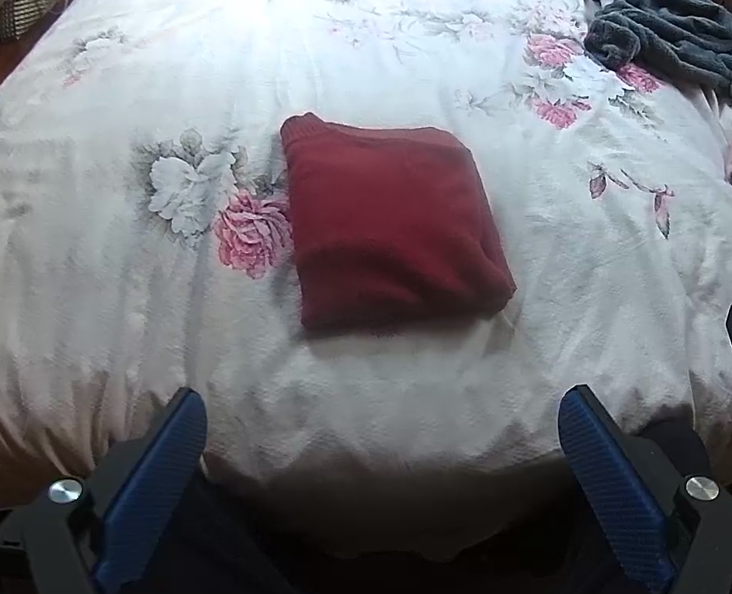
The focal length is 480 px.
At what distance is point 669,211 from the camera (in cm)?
64.2

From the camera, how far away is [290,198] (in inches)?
21.71

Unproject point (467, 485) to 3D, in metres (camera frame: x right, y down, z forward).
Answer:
(0.104, 0.198, 0.462)

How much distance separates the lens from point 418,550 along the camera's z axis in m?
0.689

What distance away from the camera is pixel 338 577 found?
2.413ft

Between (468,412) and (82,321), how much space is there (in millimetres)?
419

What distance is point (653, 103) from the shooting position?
80.6 centimetres

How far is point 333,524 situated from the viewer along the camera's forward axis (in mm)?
522

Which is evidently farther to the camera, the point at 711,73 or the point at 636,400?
the point at 711,73

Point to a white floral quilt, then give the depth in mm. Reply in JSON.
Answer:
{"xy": [227, 40], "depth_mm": 785}

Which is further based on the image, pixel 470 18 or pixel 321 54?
pixel 470 18

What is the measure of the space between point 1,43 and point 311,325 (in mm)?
2328

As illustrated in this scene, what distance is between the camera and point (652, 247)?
1.965 ft

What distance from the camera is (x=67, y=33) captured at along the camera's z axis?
2.518 ft

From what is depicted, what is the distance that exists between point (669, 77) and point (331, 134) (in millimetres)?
861

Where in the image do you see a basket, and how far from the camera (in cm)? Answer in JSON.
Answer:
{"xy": [29, 1], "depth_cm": 145.6}

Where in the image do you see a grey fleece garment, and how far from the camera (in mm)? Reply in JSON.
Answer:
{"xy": [676, 29], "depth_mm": 844}

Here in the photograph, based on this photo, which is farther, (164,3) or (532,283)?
(164,3)

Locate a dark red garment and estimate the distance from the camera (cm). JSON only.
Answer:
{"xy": [393, 224], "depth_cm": 51.7}

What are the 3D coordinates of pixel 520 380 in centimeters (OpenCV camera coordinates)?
(16.4, 9.1, 48.7)

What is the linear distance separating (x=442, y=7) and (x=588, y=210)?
2.145 feet
